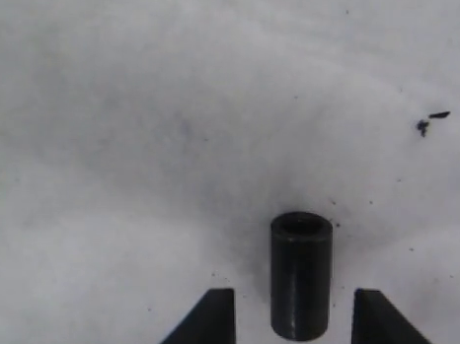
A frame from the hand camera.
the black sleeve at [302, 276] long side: 3.7 centimeters
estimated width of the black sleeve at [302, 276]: 1.7 centimeters
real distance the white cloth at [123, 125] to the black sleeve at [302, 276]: 6.1 centimeters
